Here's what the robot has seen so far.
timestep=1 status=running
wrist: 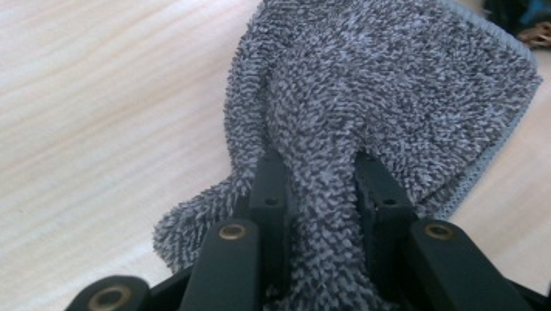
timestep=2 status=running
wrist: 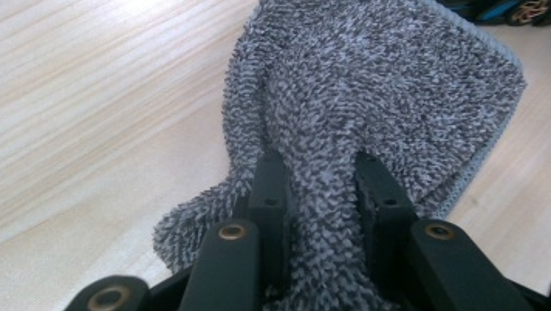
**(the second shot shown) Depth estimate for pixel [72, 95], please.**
About 0.159m.

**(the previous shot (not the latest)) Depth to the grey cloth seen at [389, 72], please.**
Around 0.107m.

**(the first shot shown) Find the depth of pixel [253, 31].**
It's about 0.118m away.

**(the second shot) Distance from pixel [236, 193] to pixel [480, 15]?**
About 0.177m apart.

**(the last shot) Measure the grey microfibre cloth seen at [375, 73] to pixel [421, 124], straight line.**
Around 0.022m, point to point.

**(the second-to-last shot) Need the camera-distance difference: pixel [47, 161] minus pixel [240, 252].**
0.082m farther.

